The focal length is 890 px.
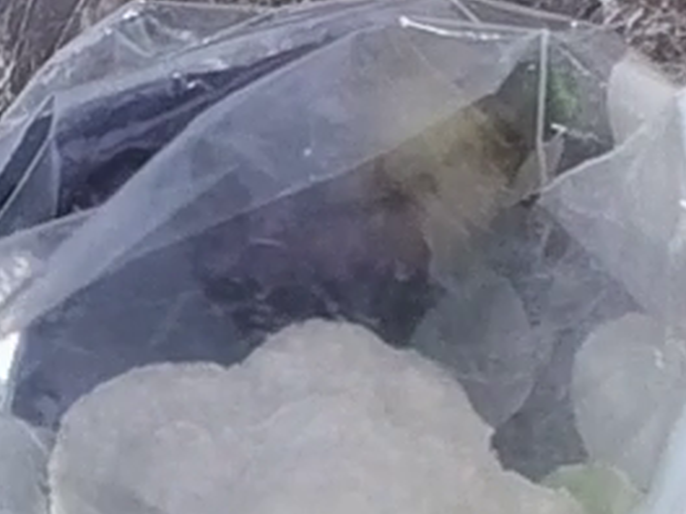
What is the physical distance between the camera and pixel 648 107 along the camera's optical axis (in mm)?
144

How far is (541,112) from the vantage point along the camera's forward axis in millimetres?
163

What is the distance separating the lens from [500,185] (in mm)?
159

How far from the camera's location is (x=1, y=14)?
495 millimetres

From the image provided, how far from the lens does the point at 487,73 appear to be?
175 millimetres

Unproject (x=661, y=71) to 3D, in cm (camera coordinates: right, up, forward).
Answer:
(5.6, 3.3, 14.8)

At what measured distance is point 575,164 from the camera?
0.153m

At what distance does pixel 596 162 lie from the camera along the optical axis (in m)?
0.149

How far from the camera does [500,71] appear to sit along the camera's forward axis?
0.173 meters

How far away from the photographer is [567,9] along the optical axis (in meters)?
0.169
